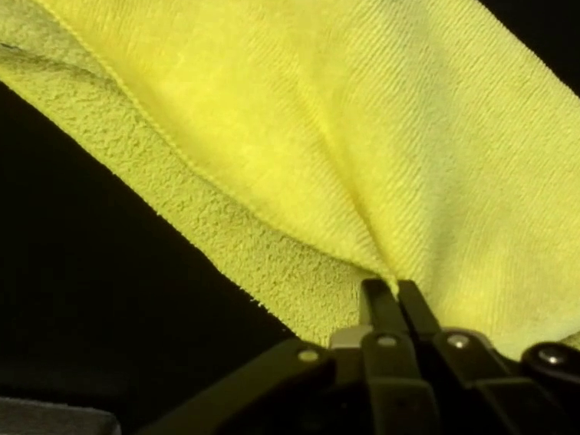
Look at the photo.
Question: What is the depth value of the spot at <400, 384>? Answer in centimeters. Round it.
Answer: ~10 cm

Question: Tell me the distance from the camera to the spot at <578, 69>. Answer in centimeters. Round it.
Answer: ~22 cm

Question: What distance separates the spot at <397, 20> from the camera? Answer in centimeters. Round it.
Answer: ~18 cm

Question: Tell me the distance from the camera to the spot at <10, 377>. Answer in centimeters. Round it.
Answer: ~26 cm

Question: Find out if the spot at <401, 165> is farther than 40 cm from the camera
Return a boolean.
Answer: false

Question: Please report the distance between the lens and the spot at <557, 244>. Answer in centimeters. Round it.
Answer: ~19 cm

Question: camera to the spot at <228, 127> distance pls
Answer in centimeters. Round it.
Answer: ~18 cm

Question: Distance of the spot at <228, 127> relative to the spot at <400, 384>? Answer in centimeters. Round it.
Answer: ~10 cm

